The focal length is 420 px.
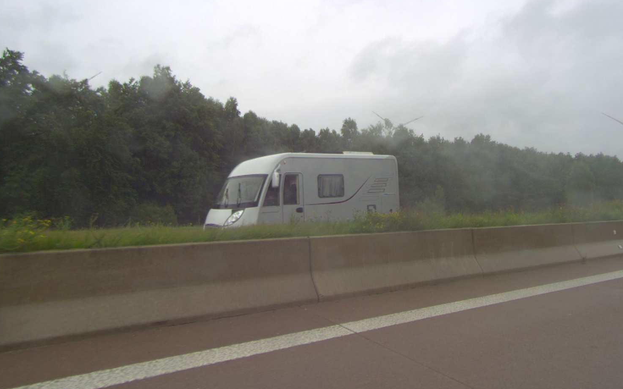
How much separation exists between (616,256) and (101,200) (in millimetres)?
39591

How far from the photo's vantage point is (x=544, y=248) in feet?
29.3

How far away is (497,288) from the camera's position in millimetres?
6466

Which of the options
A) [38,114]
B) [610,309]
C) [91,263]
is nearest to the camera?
[91,263]

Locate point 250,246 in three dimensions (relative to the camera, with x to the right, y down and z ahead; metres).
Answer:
(-0.77, 0.62, 5.20)

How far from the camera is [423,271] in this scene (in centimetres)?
672

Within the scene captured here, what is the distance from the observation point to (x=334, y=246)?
595cm

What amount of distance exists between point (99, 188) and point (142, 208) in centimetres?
472

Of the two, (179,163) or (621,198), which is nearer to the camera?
(621,198)

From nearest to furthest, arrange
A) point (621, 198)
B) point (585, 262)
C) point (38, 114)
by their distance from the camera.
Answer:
1. point (585, 262)
2. point (621, 198)
3. point (38, 114)

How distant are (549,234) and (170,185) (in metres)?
44.7

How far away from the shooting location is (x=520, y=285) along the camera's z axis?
6609 mm

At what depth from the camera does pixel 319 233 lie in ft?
20.0

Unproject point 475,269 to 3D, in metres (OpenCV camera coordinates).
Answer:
(2.81, 1.24, 7.44)

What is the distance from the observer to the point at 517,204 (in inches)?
468

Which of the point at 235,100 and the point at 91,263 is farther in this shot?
the point at 235,100

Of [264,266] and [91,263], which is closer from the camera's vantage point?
[91,263]

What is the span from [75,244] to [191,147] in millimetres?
48903

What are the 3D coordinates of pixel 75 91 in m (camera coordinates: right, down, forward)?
(-23.96, -10.06, 40.54)

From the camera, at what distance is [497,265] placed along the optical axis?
7.91m

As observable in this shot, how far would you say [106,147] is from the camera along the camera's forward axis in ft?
128

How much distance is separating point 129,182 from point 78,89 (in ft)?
35.3

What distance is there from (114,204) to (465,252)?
38.8m
